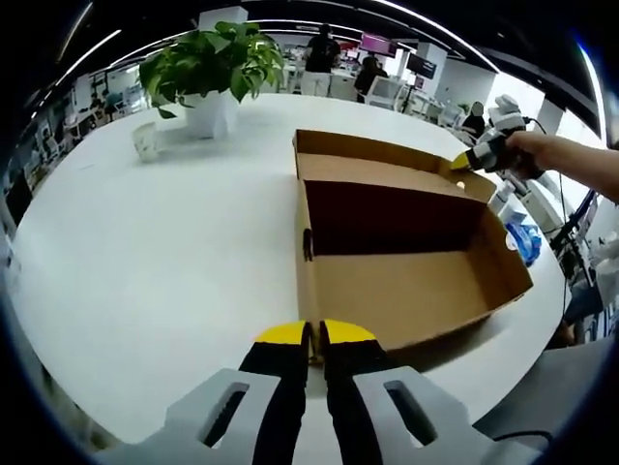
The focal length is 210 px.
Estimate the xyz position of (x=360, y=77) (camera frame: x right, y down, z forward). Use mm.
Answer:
(569, -2005, 2096)

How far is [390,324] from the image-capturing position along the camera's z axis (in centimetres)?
18.3

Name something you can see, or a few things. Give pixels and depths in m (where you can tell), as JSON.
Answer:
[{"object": "lid", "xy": [377, 167], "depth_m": 0.315}, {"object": "white table", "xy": [146, 252], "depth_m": 0.206}, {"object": "box", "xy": [405, 261], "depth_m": 0.243}, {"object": "potted plant", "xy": [213, 68]}, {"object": "small white cup", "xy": [146, 141]}]

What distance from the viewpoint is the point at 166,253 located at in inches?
8.37

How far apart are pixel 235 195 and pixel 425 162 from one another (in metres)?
0.355

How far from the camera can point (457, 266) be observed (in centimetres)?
24.7

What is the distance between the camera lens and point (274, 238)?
0.838 feet

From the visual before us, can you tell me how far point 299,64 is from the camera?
2.131m

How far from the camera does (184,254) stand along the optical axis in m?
0.218

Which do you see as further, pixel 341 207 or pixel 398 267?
pixel 398 267

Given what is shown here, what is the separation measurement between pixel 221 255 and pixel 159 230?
120 mm

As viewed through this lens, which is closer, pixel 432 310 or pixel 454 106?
pixel 432 310

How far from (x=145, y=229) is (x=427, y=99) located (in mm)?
4354

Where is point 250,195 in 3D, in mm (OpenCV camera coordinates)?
(-103, -55, 304)

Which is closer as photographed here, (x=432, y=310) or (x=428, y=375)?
(x=428, y=375)

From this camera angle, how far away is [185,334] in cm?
15.7

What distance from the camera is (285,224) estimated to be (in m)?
0.274

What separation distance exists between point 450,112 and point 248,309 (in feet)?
14.020
